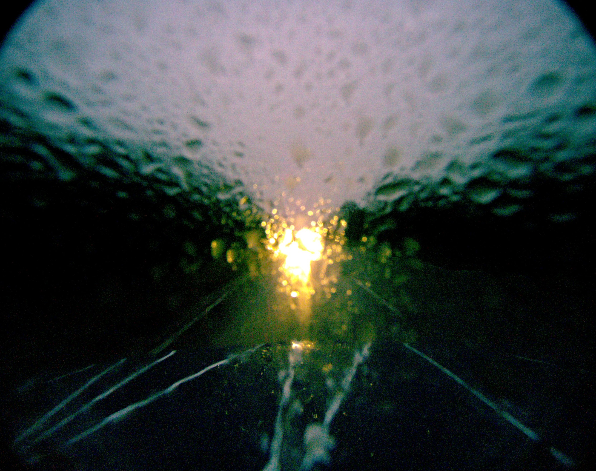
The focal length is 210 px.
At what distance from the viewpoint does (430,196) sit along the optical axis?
19.5m

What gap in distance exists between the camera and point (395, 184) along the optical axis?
2638 cm

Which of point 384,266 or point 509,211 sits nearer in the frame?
point 384,266

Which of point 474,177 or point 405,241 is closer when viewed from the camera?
point 474,177

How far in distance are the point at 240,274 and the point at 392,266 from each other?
712cm

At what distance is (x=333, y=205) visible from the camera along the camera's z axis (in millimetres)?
2517

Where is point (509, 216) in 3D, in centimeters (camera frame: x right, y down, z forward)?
(1034, -103, 1030)

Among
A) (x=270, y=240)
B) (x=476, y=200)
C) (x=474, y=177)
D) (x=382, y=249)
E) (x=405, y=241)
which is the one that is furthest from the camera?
(x=270, y=240)

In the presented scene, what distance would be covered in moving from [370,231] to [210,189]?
22.0 m

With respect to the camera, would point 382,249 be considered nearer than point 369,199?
Yes

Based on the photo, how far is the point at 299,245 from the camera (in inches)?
997

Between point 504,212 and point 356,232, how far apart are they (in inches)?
1102

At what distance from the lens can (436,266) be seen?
30.5ft

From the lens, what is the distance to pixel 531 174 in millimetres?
11174

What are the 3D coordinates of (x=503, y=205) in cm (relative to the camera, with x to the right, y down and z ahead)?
(1026, -165, 1050)

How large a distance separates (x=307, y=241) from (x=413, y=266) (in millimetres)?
17766

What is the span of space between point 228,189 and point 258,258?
19077 mm

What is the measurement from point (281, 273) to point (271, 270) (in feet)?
3.35

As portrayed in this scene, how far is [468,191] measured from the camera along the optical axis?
1407 cm

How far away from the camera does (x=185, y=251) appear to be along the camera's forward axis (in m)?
13.6

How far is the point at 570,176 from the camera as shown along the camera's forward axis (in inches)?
376

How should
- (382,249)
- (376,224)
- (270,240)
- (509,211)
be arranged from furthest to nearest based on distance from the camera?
(270,240), (376,224), (382,249), (509,211)

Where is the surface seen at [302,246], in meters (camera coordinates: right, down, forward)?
(0.38, 1.16, 27.04)
